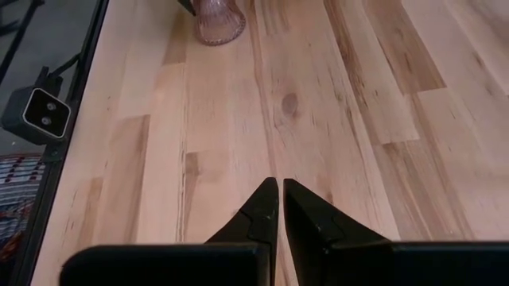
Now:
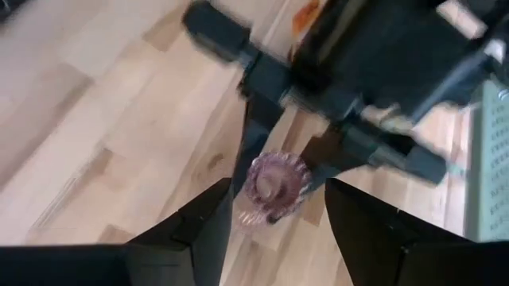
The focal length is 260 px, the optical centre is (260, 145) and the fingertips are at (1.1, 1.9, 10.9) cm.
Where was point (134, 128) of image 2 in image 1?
[200, 125]
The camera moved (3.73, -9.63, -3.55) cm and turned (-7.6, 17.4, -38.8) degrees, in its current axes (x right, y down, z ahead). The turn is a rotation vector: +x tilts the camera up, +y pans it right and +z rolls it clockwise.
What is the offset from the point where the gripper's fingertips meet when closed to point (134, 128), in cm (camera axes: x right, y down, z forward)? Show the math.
Match in image 1: (200, 125)
Lens distortion: small
Corrected for the turn = (200, 125) rotated by (7.6, -17.4, 38.8) degrees = (154, 21)
Shift in y = 21 - 128 = -107 px
Pixels from centre = 21 - 145 = -124 px
Depth = (focal length * move down - pixels from centre * move ahead) / shift = (260 * (-9.63) - (-124) * (-3.55)) / (-107) = (-2503.8 - 440.2) / (-107) = -2944 / (-107) = 27.5 cm
Right of the camera = (x - centre x) * depth / focal length = (134 - 260) * 27.5 / 260 = -13.3 cm
Down from the camera = (y - centre y) * depth / focal length = (128 - 145) * 27.5 / 260 = -1.8 cm
Offset = (right, down, depth) - fingertips = (-13.3, -1.8, 27.5) - (1.1, 1.9, 10.9) = (-14.4, -3.7, 16.6) cm
Between the fingers? no
